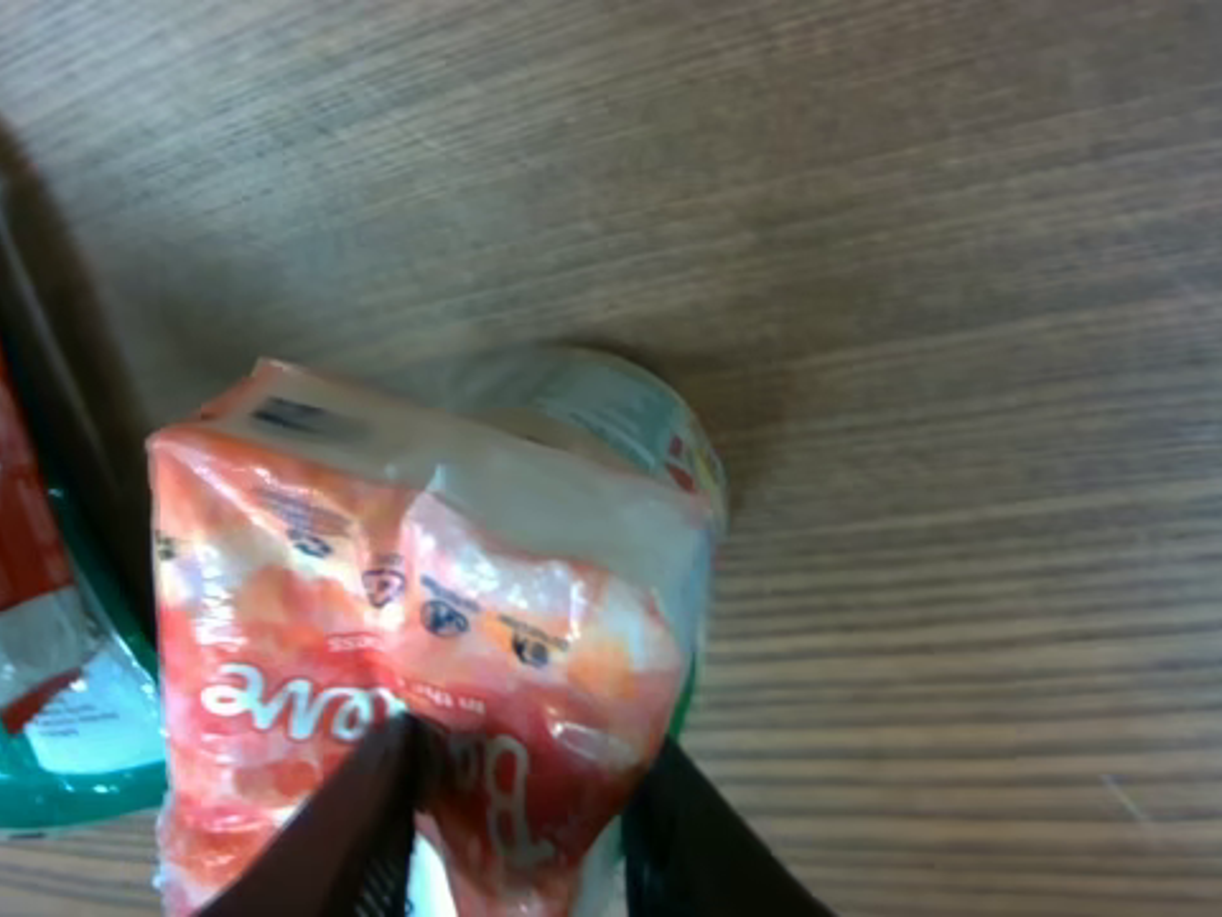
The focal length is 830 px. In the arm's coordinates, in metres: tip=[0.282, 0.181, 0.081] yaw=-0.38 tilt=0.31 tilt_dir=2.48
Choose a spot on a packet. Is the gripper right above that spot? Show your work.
Packet: at (416, 564)
Where the gripper would land: (517, 760)
Offset right in the picture ~ -0.008 m
Offset up in the picture ~ 0.028 m
Picture right, in the arm's axes = (cos(yaw), sin(yaw)) = (cos(-0.38), sin(-0.38)) = (0.929, -0.371)
Picture up, in the arm's axes = (-sin(yaw), cos(yaw)) = (0.371, 0.929)
Move = offset right * picture right + offset up * picture up = -0.008 * (0.929, -0.371) + 0.028 * (0.371, 0.929) = (0.003, 0.029) m
Target = tip + move = (0.282, 0.181) + (0.003, 0.029) = (0.285, 0.210) m
Length of the move = sqrt(0.003**2 + 0.029**2) = 0.029 m
Lined up (within 0.02 m)? 0.029 >= 0.02, so no
